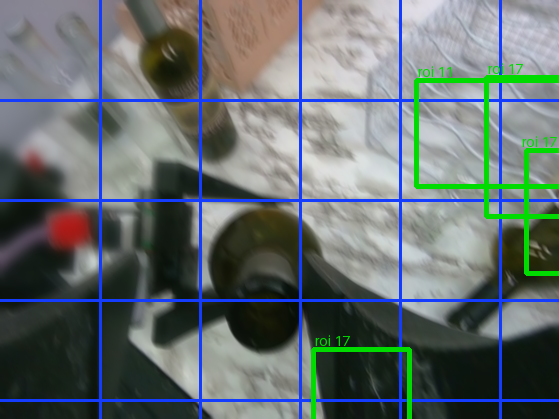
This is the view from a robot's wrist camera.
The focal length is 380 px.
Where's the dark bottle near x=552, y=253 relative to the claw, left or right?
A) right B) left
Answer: A
